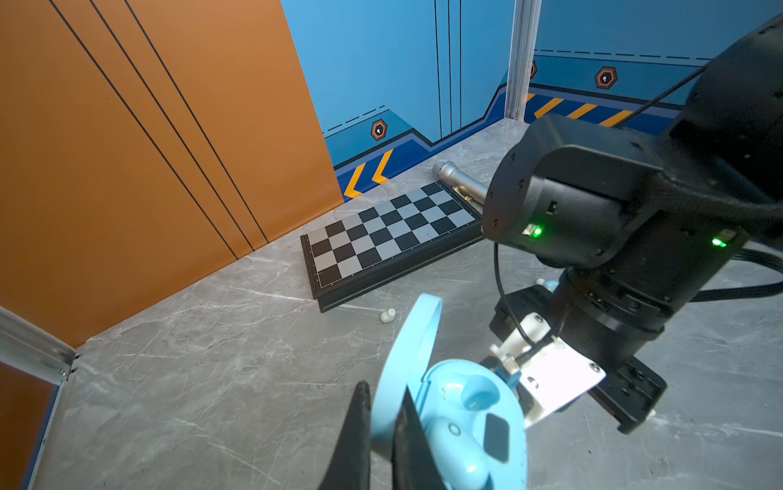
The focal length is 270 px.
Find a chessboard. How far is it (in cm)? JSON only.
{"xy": [387, 240], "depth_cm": 48.8}
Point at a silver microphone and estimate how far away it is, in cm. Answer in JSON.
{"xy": [447, 172], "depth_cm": 60.4}
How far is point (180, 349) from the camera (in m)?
0.457
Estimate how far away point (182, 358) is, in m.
0.444
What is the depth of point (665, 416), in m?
0.281
